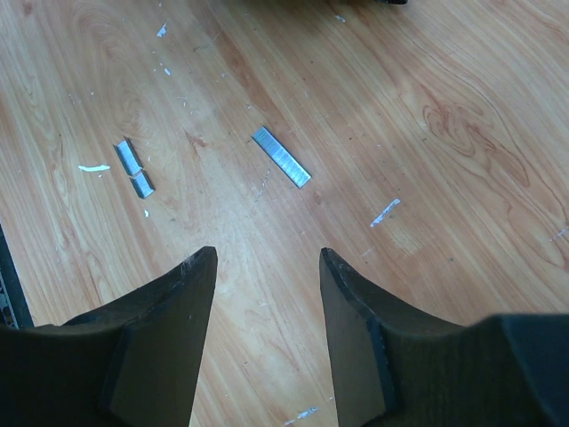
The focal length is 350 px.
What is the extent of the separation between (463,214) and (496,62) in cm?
10.8

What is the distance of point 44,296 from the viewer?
295 mm

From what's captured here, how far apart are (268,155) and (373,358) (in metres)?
0.212

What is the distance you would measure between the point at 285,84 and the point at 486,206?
0.553 feet

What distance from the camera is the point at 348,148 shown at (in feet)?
0.820

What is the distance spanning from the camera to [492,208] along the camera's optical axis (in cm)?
22.0

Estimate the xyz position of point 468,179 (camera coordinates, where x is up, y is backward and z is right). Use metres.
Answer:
(0.021, -0.226, 0.123)

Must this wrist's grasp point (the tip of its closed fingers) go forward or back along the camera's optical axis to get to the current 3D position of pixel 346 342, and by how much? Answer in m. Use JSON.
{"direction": "back", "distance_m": 0.056}

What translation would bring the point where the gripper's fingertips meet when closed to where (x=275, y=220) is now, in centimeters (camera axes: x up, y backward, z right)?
(1.3, -10.6, 0.1)

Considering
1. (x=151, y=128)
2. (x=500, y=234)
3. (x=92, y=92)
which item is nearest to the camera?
(x=500, y=234)

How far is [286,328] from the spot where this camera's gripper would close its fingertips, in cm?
11.0

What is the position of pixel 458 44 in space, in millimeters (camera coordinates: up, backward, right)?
(118, -242, 125)

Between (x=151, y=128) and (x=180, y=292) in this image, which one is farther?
(x=151, y=128)

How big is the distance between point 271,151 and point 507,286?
18.1cm

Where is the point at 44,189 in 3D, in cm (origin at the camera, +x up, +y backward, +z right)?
(2.0, -31.5, -21.9)

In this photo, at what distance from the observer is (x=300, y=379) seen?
23.2 cm

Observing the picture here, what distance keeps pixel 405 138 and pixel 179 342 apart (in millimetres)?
204

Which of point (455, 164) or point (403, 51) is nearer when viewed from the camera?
point (455, 164)

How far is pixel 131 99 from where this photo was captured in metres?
0.307

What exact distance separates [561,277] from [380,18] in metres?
0.215

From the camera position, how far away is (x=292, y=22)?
27.9cm

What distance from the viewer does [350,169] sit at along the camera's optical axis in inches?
9.72

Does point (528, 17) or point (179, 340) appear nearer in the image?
point (179, 340)

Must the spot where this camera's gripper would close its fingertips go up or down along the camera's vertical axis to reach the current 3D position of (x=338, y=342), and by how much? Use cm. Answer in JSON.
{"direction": "down", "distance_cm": 2.1}

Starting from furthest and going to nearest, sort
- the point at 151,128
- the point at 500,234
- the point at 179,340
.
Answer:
the point at 151,128 → the point at 500,234 → the point at 179,340

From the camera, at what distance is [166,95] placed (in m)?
0.298

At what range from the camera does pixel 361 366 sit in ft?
0.250
